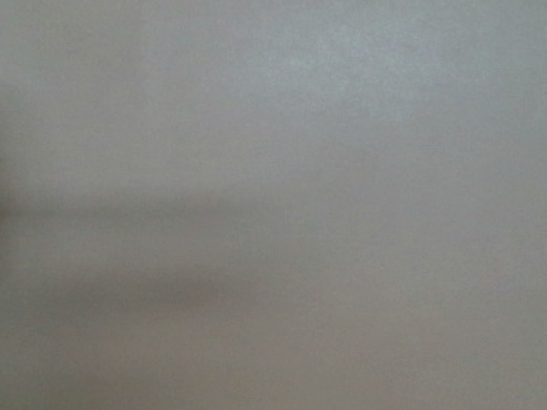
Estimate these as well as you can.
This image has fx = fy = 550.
What's the camera depth reading for the surface at 202,137?
a. 109.9 cm
b. 63.6 cm
b

distance from the surface at 331,70 to the surface at 202,137?
a. 16.4 cm
b. 9.7 cm
a

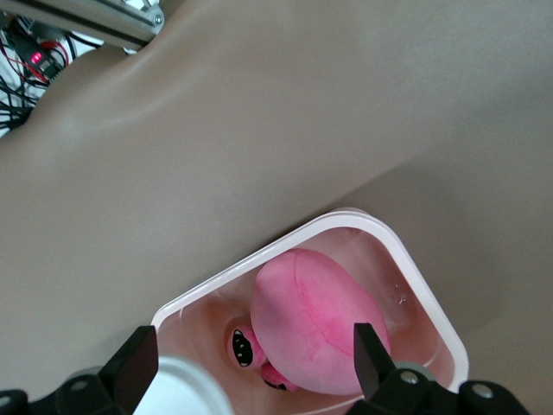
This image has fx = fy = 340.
What's the camera depth reading for the surface at 79,387?
a. 23.4 cm
b. 10.2 cm
c. 15.5 cm
d. 6.7 cm
b

distance from the surface at 58,169 to the surface at 79,387?
a. 55.3 cm
b. 26.3 cm
a

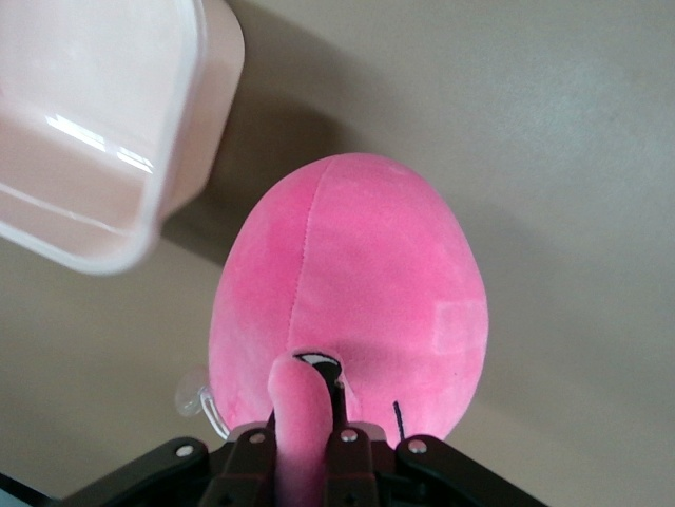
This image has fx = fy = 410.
What's the camera depth reading for the surface at 386,250?
a. 79.0 cm
b. 17.8 cm
c. 37.5 cm
b

distance from the surface at 359,443 to the surface at 366,398?
a. 4.3 cm
b. 2.1 cm
a

